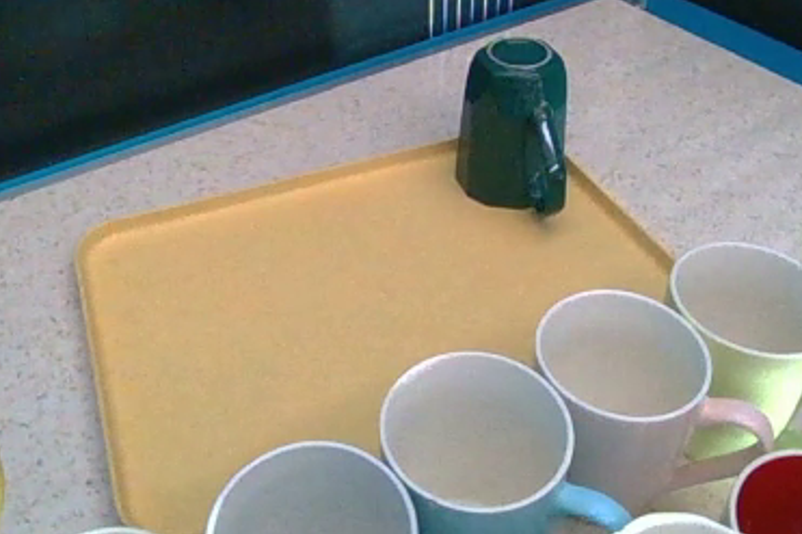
If this photo were rotated a quarter turn clockwise, which part would the yellow tray at column 256, row 316 end up in, bottom or top?
top
With pixel x increasing to the right, is the image centre's x minus the yellow tray at column 256, row 316's x-coordinate positive or negative?
positive
